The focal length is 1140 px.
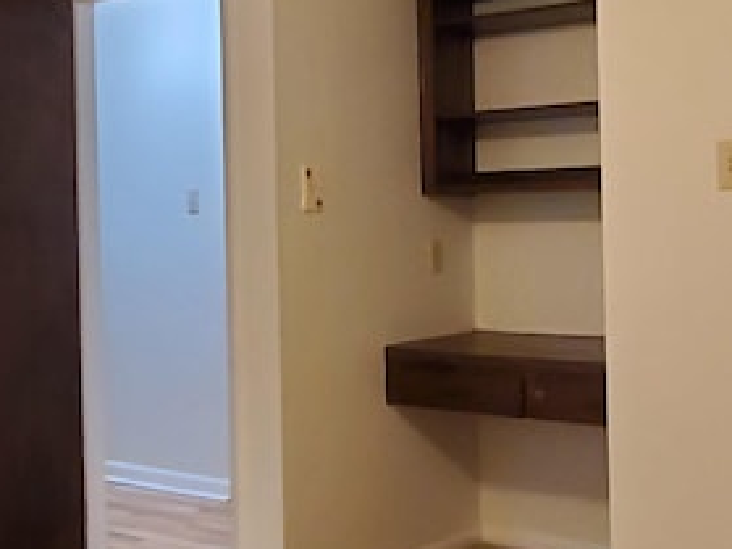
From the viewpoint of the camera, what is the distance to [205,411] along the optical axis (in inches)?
203

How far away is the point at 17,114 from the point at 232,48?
76cm

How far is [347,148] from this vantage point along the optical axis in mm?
3657

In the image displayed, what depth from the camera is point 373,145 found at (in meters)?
3.75

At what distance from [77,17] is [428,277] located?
4.99 feet

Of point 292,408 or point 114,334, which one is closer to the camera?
point 292,408

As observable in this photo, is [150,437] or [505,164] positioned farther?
[150,437]

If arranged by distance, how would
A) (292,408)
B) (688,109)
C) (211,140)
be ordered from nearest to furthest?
(688,109)
(292,408)
(211,140)

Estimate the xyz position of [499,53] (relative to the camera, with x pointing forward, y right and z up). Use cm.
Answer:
(399, 48, 78)

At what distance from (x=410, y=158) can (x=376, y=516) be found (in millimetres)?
1195

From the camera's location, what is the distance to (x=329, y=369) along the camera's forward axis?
3608mm

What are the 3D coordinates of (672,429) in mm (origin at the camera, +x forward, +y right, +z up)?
(2598, 706, -355)

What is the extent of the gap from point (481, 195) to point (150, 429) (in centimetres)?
217

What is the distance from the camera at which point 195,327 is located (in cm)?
517

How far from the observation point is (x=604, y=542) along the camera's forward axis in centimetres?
388

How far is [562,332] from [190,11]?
232 centimetres

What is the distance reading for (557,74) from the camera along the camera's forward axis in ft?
12.6

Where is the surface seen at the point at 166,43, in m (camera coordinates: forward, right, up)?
(5.20, -0.90, 1.05)

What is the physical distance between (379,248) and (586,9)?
1.05 meters

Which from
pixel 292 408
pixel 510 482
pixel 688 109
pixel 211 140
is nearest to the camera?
pixel 688 109

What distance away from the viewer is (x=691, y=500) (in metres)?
2.59

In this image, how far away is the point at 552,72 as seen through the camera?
385cm

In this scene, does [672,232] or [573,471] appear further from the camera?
[573,471]
